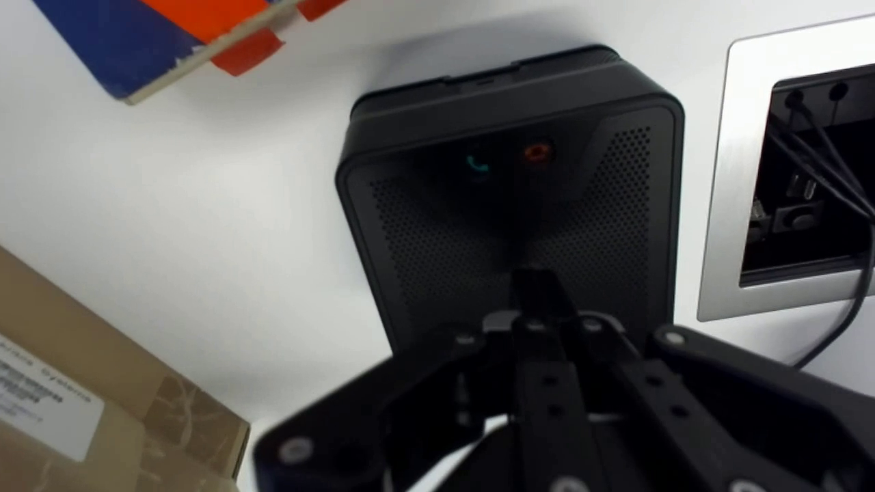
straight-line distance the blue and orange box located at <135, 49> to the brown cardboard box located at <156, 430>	195 mm
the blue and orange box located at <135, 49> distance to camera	162 mm
